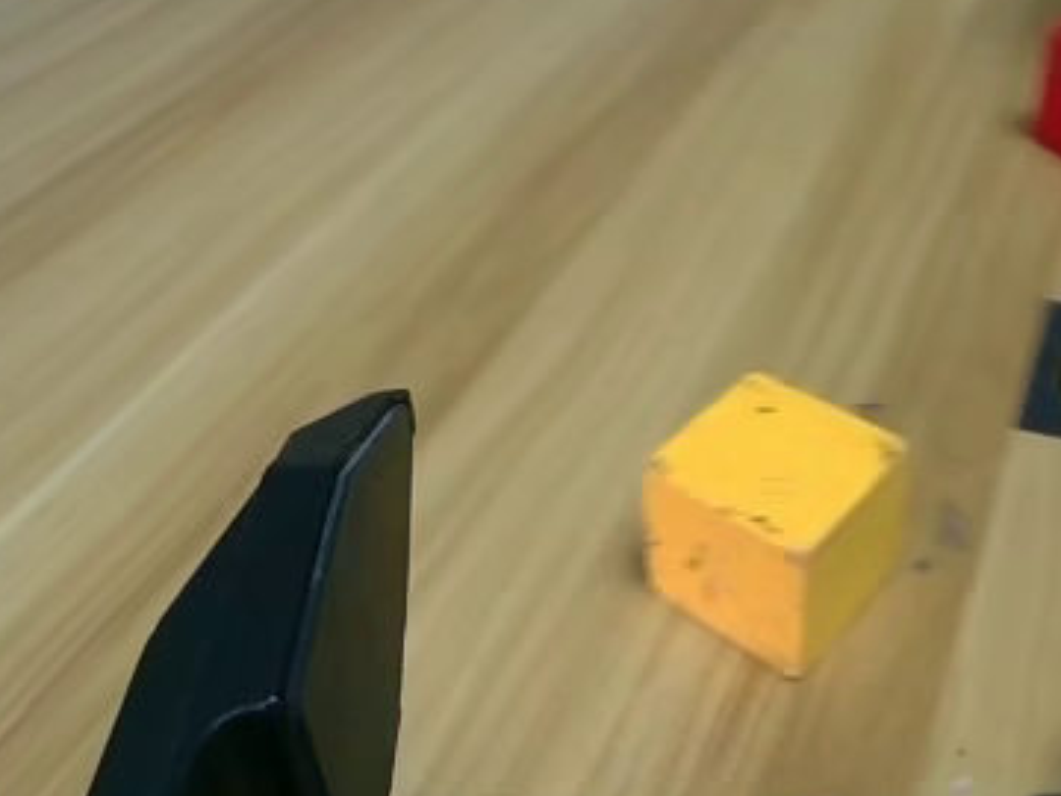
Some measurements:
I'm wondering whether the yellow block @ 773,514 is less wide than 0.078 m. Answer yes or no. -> Yes
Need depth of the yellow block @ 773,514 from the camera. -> ~21.9 cm
